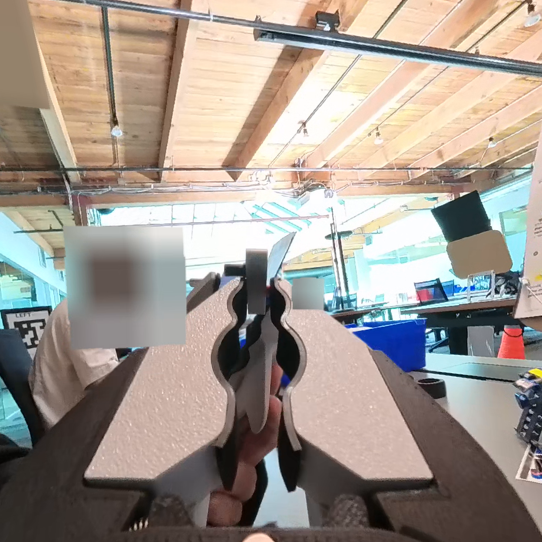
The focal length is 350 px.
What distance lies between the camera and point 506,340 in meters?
3.212

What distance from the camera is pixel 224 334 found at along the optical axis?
98 millimetres

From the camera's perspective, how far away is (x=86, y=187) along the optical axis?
499.6 centimetres

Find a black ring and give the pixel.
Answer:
(428, 383)

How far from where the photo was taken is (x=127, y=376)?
0.081 m

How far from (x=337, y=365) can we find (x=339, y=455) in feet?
0.085

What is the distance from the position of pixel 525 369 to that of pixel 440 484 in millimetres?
705

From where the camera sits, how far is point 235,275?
152 mm

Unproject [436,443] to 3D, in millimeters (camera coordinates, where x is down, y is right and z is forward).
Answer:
(35, 33, 67)

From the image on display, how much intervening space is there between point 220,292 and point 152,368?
0.040 metres

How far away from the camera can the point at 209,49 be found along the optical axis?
11.742 feet

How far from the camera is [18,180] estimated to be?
4794 millimetres

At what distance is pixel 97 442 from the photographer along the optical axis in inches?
2.53

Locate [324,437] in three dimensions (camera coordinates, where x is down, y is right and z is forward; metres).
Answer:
(0.034, 0.011, 0.067)
